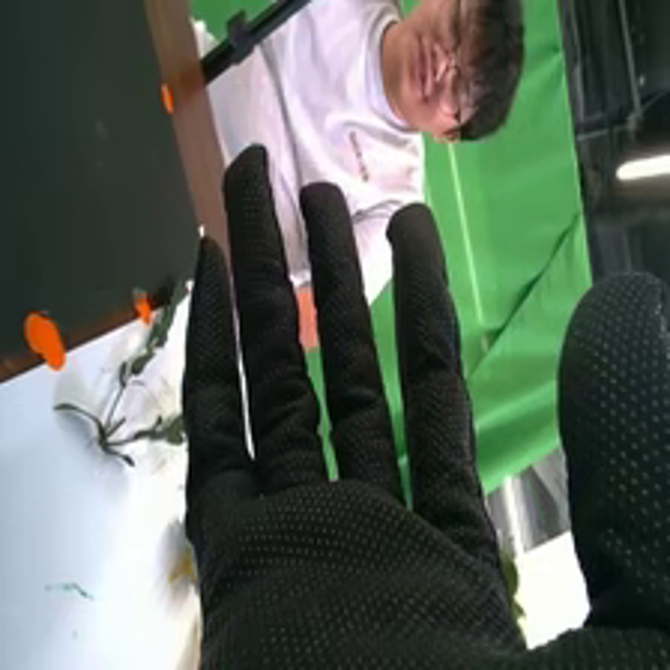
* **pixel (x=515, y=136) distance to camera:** 140.2 centimeters
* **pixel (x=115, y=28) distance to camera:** 30.3 centimeters
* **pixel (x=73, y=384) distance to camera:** 20.2 centimeters
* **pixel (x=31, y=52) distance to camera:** 21.5 centimeters
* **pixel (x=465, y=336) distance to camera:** 152.3 centimeters
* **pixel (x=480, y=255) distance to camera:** 147.8 centimeters
